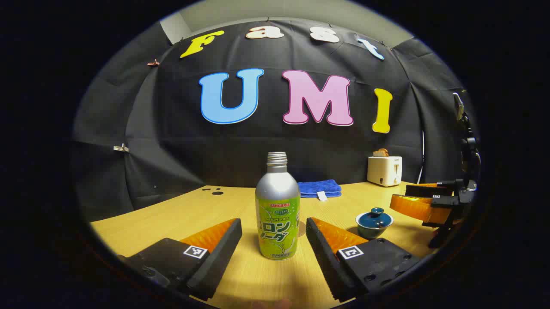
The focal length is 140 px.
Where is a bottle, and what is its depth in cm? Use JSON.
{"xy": [277, 190], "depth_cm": 15.7}
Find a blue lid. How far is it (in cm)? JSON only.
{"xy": [369, 220], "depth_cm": 17.1}
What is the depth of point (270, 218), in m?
0.155
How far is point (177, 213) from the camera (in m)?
0.294
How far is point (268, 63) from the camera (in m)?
0.543
